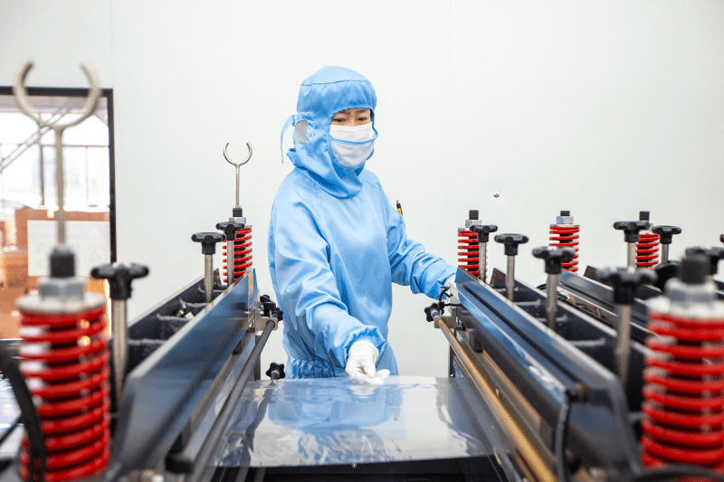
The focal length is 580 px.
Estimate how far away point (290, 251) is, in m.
1.439
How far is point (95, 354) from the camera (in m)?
0.625
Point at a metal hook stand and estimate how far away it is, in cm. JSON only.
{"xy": [60, 129], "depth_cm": 63.2}
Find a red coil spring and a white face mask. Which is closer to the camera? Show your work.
Red coil spring: at (68, 391), depth: about 58.6 cm
White face mask: at (352, 144), depth: about 159.5 cm
Depths: 58.6 < 159.5
Answer: red coil spring
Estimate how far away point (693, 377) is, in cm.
58.9
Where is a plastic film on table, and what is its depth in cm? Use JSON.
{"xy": [356, 423], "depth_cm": 106.7}
